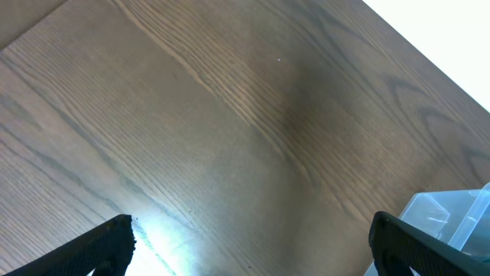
- remaining stroke from fingertips to the container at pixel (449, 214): 0.206 meters.
- sideways move to the container: 0.299 meters to the right.
